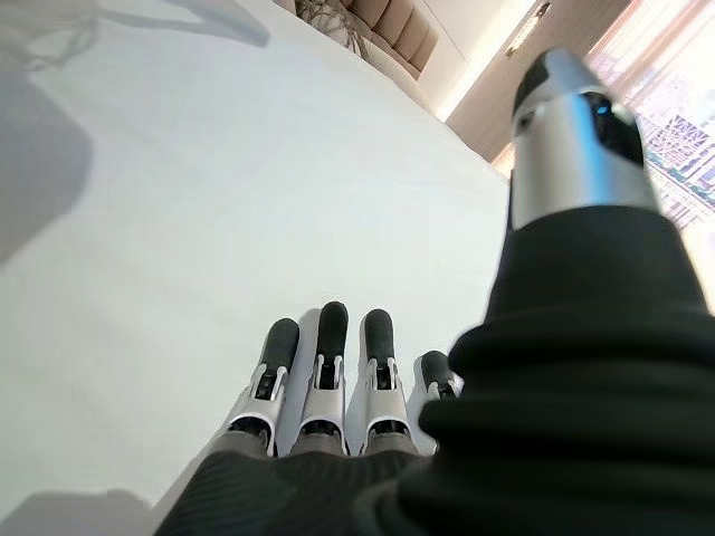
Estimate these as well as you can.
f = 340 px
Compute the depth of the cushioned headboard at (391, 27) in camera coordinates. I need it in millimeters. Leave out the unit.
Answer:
1514
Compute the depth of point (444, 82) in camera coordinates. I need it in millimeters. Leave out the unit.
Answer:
2338
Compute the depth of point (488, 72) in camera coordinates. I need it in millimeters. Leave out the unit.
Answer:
2413
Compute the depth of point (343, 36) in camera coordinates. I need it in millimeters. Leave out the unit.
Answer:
1016
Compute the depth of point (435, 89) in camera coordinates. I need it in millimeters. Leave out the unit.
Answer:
2348
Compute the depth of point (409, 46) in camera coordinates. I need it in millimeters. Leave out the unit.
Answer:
1657
